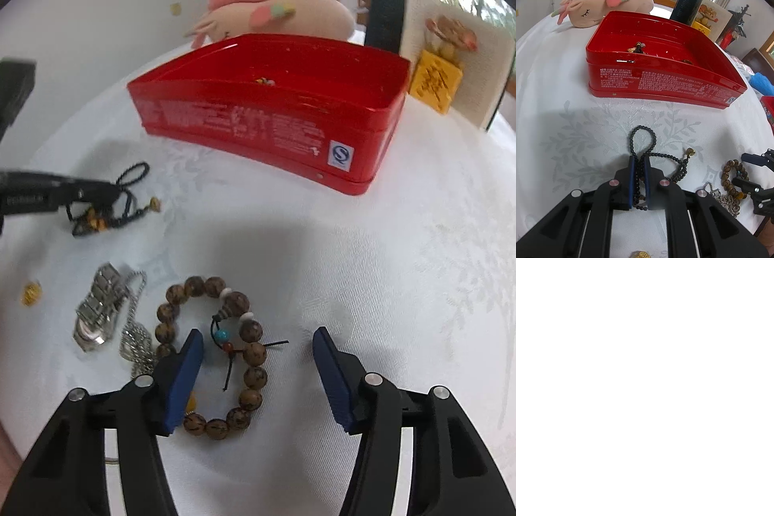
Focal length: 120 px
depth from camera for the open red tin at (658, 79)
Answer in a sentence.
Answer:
The estimated depth of the open red tin at (658, 79) from the camera is 12.9 cm.
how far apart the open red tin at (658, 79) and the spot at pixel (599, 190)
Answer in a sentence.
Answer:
Measured in 3D, the distance from the open red tin at (658, 79) to the spot at pixel (599, 190) is 12.2 cm.
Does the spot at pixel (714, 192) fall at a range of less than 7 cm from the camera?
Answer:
no
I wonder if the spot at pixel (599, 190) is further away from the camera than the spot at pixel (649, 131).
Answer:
no
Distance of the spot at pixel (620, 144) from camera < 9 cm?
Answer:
no
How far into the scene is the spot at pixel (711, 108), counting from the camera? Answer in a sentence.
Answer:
The range from the camera to the spot at pixel (711, 108) is 19.1 cm.
